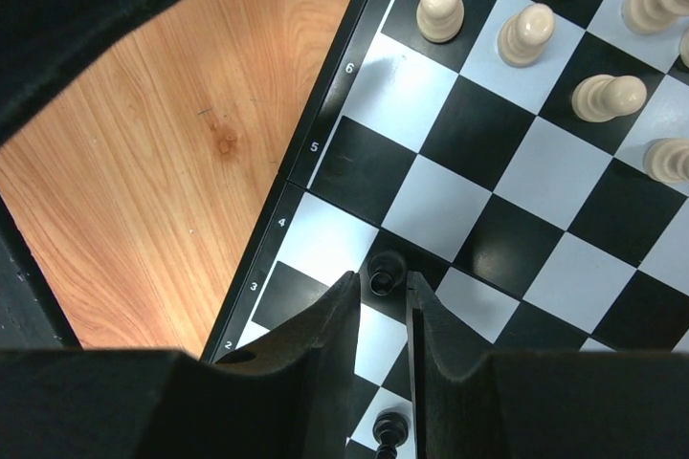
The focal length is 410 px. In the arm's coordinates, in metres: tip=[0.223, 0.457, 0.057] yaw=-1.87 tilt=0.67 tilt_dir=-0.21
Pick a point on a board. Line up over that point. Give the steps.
Board: pixel (446, 166)
Where the gripper would land: (384, 277)
Error right in the picture ≈ 0.022 m
Error up in the picture ≈ 0.039 m
Picture right, in the arm's axes = (cos(yaw), sin(yaw)) = (cos(-1.87), sin(-1.87)) = (-0.295, -0.956)
Picture up, in the arm's axes = (-sin(yaw), cos(yaw)) = (0.956, -0.295)
Move = error right × picture right + error up × picture up = 0.022 × (-0.295, -0.956) + 0.039 × (0.956, -0.295) = (0.031, -0.033) m
New position = tip + move = (0.223, 0.457) + (0.031, -0.033) = (0.254, 0.424) m
Distance to move = √(0.031² + (-0.033)²) = 0.045 m
Lined up before moving (within 0.02 m)? 0.045 ≥ 0.02, so no
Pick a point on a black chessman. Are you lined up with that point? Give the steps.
Black chessman: pixel (389, 430)
Where the gripper would land: (384, 277)
Error right in the picture ≈ 0.001 m
Error up in the picture ≈ -0.073 m
Picture right, in the arm's axes = (cos(yaw), sin(yaw)) = (cos(-1.87), sin(-1.87)) = (-0.295, -0.956)
Picture up, in the arm's axes = (-sin(yaw), cos(yaw)) = (0.956, -0.295)
Move = error right × picture right + error up × picture up = 0.001 × (-0.295, -0.956) + (-0.073) × (0.956, -0.295) = (-0.070, 0.021) m
New position = tip + move = (0.223, 0.457) + (-0.070, 0.021) = (0.153, 0.478) m
Distance to move = √((-0.070)² + 0.021²) = 0.073 m
Lined up (within 0.02 m)? 0.073 ≥ 0.02, so no
